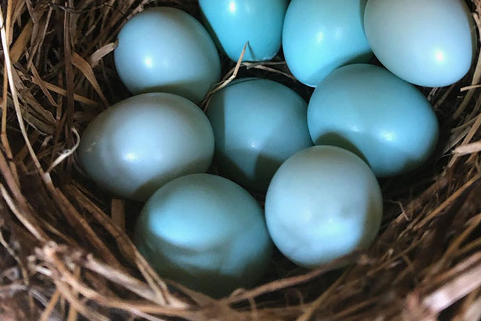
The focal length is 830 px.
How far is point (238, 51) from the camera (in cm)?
14.1
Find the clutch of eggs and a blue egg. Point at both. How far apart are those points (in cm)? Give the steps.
Clutch of eggs: at (275, 116), depth ≈ 13.3 cm
Blue egg: at (145, 144), depth ≈ 12.3 cm
Gap across the image ≈ 1.9 cm
Depth gap = 13.3 - 12.3 = 1.0 cm
Distance = √(gap across the image² + depth gap²) = √(1.9² + 1.0²) = 2.1 cm
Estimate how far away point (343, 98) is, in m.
0.13
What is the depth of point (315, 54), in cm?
13.3
